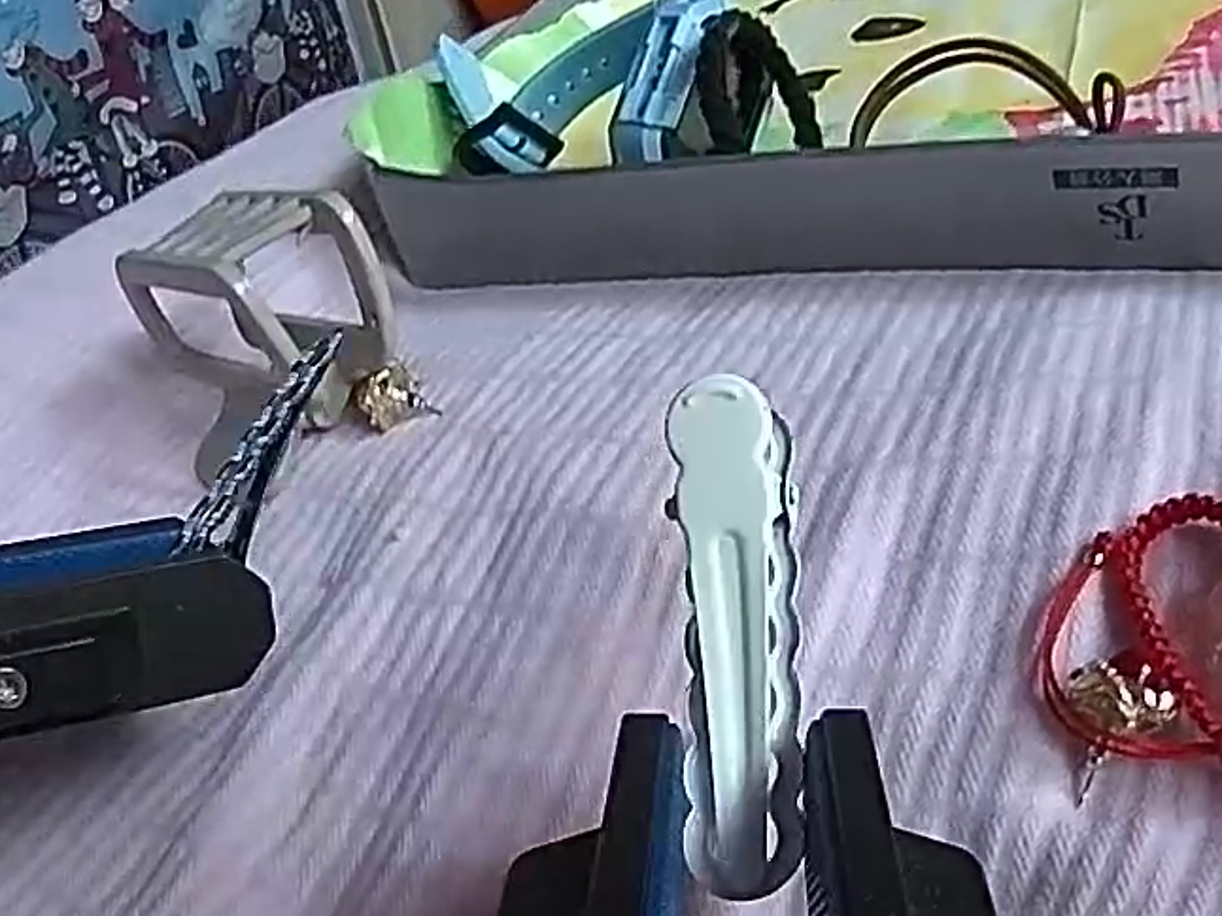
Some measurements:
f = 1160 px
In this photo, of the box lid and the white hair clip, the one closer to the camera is the white hair clip.
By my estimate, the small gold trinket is 0.223 m from the camera.
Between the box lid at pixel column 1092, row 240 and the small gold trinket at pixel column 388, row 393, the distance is 0.140 m.
